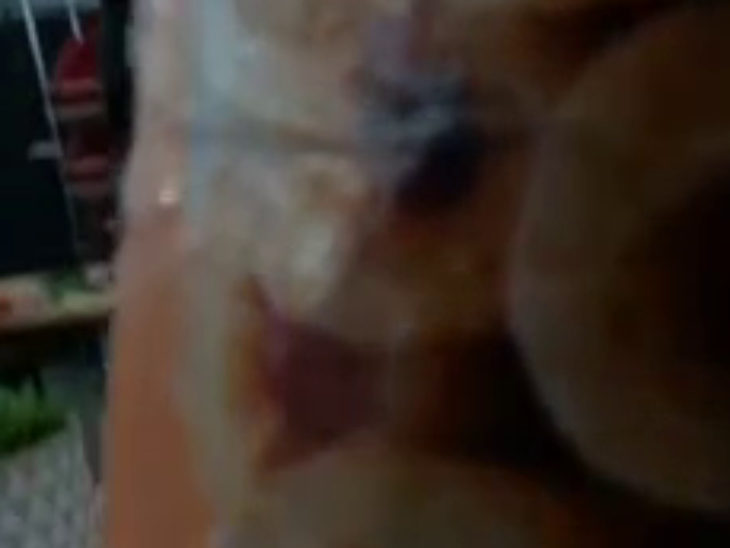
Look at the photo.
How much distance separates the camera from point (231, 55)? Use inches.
Approximately 2.5 in
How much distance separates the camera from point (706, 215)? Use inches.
Approximately 2.1 in
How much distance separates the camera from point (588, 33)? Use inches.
Approximately 2.1 in
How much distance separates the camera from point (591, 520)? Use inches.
Approximately 2.1 in
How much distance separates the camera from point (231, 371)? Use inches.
Approximately 2.4 in
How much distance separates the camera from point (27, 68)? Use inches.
Approximately 172.5 in
